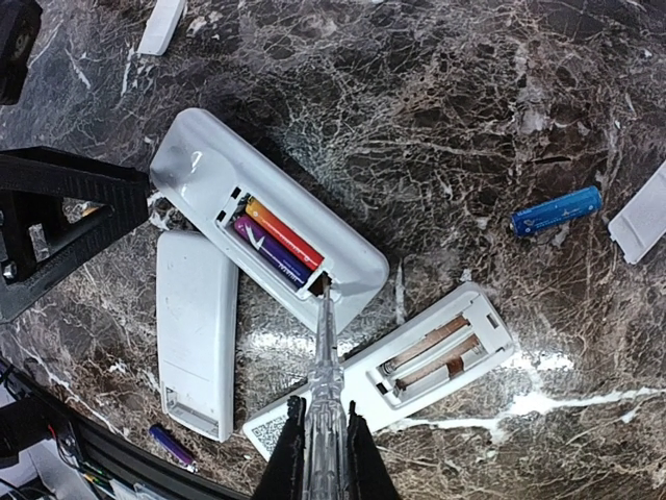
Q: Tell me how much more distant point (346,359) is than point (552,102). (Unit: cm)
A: ~5.1 centimeters.
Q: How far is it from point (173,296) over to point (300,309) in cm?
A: ~8.2 centimeters.
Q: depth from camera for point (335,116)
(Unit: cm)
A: ~16.4 centimeters.
